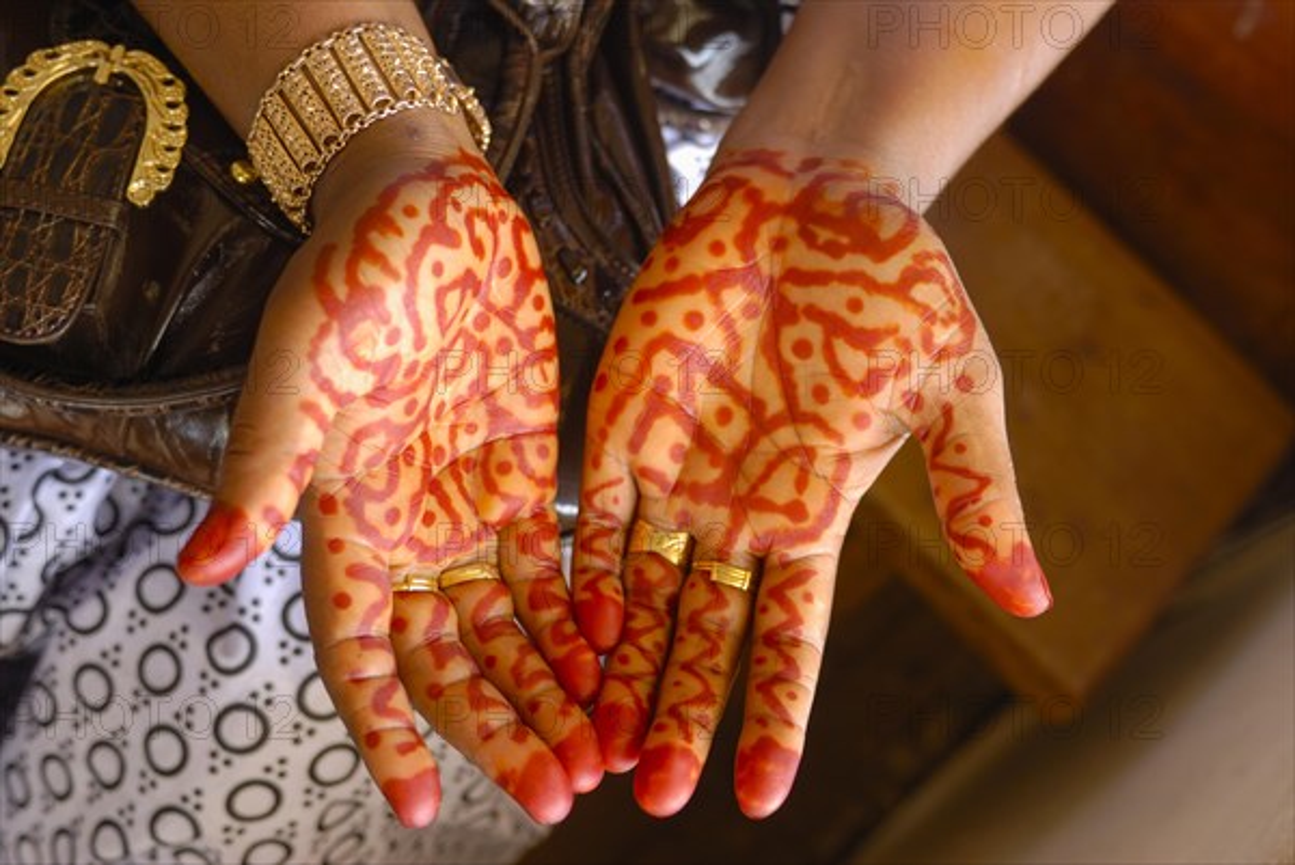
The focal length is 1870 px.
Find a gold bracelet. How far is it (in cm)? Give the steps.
Position in the image: (348, 104)
Edges: (251, 156), (443, 59)
Size in pixels = √((443 − 251)² + (156 − 59)²) = 215 px
Real size ≈ 5.6 cm
Distance = focal length × real size ÷ size in pixels = 1870 × 5.6 ÷ 215 = 48.7 cm
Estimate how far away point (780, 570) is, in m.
0.492
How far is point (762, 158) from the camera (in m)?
0.527
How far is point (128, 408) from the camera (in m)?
0.473
